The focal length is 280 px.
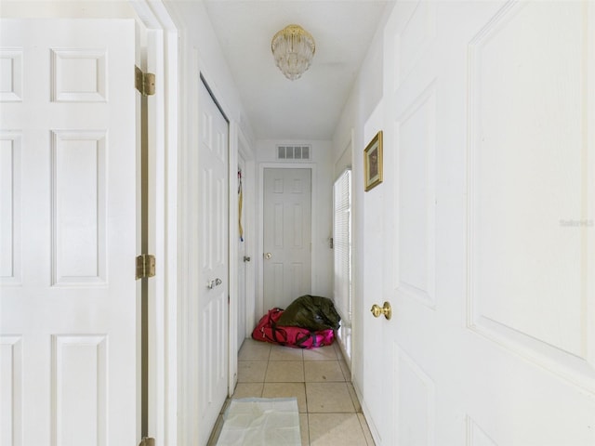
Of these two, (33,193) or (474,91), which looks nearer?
(474,91)

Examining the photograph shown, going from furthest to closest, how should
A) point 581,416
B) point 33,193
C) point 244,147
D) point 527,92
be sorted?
1. point 244,147
2. point 33,193
3. point 527,92
4. point 581,416

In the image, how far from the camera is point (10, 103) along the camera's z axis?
1067 millimetres

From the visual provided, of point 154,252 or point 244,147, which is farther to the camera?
point 244,147

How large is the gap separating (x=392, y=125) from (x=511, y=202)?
2.05 ft

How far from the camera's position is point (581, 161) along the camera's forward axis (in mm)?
378

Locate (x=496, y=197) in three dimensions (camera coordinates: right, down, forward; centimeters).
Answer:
(38, -5, 52)

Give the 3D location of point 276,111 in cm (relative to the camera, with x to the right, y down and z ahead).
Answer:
(-21, -111, 276)

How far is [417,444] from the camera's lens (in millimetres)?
817

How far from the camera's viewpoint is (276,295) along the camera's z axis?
143 inches

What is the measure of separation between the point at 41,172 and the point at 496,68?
1.47 m

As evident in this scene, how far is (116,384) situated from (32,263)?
57 cm

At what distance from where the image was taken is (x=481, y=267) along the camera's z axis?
1.84 ft

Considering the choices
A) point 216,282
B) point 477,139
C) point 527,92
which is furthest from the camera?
point 216,282

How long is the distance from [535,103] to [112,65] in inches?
53.0

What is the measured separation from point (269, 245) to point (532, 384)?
3305mm

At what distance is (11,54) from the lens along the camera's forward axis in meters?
1.07

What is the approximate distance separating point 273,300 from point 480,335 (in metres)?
3.25

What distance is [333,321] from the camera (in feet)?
10.3

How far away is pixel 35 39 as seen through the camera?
1.07m

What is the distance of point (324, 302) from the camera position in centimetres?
328

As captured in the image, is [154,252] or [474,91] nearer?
[474,91]

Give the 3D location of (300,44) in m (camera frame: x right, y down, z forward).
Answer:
(0.02, -1.03, 1.58)
